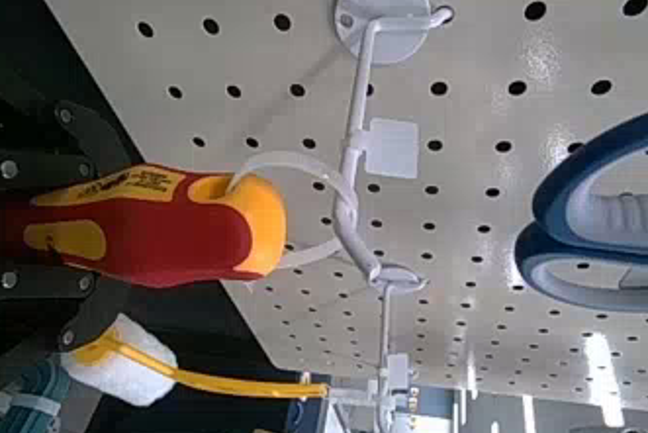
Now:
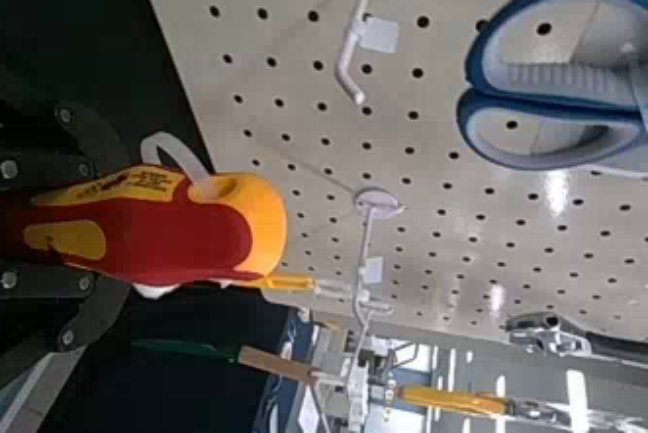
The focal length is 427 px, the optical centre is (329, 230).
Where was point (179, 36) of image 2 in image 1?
[138, 121]
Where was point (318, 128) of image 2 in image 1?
[316, 208]
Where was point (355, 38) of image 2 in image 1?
[358, 153]
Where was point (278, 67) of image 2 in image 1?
[260, 149]
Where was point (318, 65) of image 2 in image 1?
[309, 143]
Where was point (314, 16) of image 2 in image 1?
[299, 91]
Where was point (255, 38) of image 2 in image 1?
[229, 118]
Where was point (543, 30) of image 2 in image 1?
[599, 89]
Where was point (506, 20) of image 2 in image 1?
[610, 161]
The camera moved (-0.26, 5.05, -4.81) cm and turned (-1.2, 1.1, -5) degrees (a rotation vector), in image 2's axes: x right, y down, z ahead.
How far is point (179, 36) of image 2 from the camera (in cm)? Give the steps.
In image 1: (138, 121)
Lens distortion: small
With the camera's turn undone = (138, 121) rotated by (1.2, -1.1, 5) degrees = (138, 94)
Parallax in y = 94 - 36 = 58 px
Pixels from centre = 94 - 230 = -136 px
Depth = (focal length * move down - pixels from centre * move ahead) / parallax = (427 * 5.05 - (-136) * (-4.81)) / 58 = (2156.35 - 654.16) / 58 = 1502.19 / 58 = 25.9 cm
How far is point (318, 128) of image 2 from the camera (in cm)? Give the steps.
In image 1: (316, 208)
Lens distortion: small
With the camera's turn undone = (316, 208) rotated by (1.2, -1.1, 5) degrees = (310, 198)
Parallax in y = 198 - 128 = 70 px
Pixels from centre = 198 - 230 = -32 px
Depth = (focal length * move down - pixels from centre * move ahead) / parallax = (427 * 5.05 - (-32) * (-4.81)) / 70 = (2156.35 - 153.92) / 70 = 2002.43 / 70 = 28.6 cm
